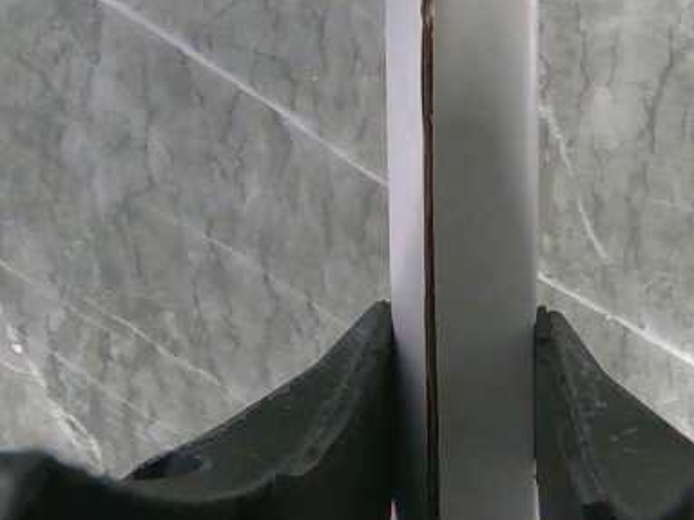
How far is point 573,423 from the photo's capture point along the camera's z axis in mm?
87

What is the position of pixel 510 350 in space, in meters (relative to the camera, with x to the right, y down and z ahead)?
(0.027, 0.015, 0.128)

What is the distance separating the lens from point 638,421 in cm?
8.6

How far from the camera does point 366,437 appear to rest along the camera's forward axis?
100 millimetres

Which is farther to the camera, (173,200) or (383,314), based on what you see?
(173,200)

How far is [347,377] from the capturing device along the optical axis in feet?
0.352

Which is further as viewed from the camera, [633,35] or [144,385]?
[144,385]

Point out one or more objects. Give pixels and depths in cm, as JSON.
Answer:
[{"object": "paper box", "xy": [473, 154], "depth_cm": 12.5}, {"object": "marble table", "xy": [13, 154], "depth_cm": 24.0}]

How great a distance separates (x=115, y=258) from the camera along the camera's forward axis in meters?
0.236

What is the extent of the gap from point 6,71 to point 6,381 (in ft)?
0.289

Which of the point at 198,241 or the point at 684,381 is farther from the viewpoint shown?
the point at 198,241

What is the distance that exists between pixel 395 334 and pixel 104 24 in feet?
0.480

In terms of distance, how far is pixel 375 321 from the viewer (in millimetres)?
133

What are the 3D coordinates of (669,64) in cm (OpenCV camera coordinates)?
(8.4, -5.1, 19.2)

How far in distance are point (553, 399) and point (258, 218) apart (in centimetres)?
13.9

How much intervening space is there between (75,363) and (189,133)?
74 mm

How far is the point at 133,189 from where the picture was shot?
23.2 cm

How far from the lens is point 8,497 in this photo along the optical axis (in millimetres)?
37
